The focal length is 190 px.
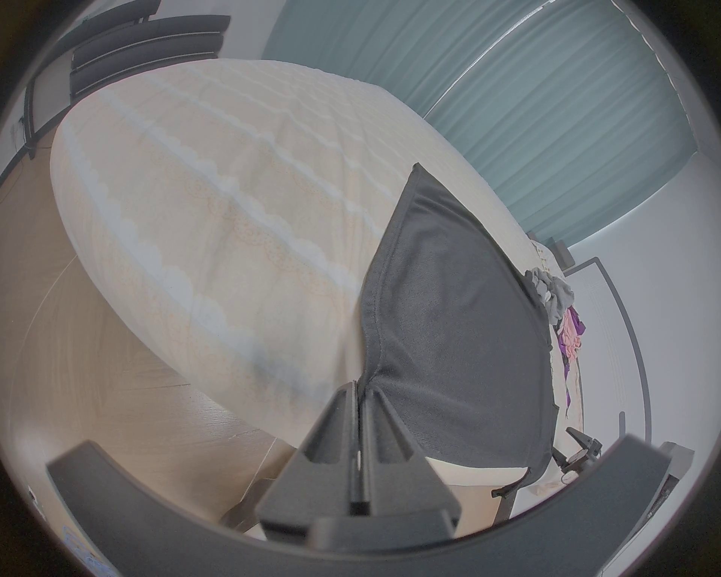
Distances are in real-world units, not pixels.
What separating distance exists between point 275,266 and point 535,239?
2141 mm

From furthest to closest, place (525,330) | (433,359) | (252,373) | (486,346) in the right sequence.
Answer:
(525,330)
(486,346)
(433,359)
(252,373)

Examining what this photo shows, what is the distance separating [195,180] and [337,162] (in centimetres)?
15.4

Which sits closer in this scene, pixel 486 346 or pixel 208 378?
pixel 208 378

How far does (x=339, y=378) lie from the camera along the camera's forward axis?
0.117 m

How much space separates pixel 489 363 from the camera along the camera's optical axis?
0.202 meters

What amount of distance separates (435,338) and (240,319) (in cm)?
15.6

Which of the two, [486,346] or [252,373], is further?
[486,346]

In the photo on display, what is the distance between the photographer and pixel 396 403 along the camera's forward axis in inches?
4.96

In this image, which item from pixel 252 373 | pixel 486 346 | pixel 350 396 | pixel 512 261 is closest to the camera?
pixel 350 396

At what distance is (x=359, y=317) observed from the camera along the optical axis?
0.463 ft

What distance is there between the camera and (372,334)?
13.2 centimetres

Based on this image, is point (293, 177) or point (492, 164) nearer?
point (293, 177)

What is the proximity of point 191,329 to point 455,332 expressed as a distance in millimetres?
221

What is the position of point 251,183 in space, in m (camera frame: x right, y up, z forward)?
(-0.088, 0.086, 0.134)

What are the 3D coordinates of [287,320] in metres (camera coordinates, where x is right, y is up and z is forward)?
(-0.044, -0.019, 0.115)

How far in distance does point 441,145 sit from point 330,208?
84.4cm

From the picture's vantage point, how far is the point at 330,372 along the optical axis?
116mm

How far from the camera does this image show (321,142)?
207mm

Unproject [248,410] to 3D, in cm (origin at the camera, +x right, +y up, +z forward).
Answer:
(-6.8, -7.5, 9.8)

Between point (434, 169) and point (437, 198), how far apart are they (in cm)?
18.2

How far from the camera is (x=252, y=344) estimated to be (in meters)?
0.100

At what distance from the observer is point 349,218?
177 mm
